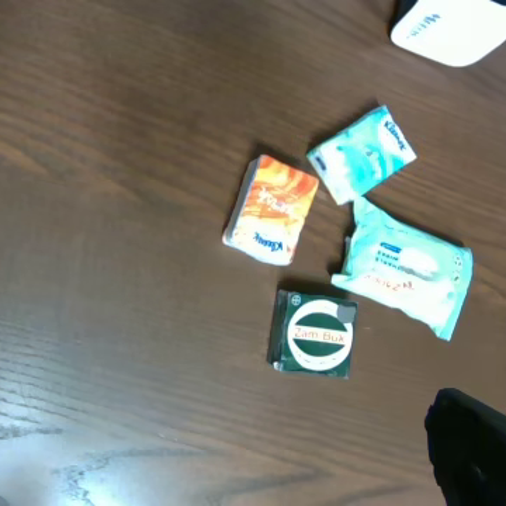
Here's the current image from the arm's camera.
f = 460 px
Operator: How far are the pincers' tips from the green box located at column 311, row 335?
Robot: 11 inches
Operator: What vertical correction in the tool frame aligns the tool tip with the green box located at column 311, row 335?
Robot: 6 inches down
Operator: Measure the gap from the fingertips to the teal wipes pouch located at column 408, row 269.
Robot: 13 inches
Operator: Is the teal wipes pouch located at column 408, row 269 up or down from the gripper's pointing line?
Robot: down
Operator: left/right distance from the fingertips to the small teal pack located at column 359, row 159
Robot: 5 inches right
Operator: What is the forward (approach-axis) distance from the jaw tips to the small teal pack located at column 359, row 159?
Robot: 12 inches
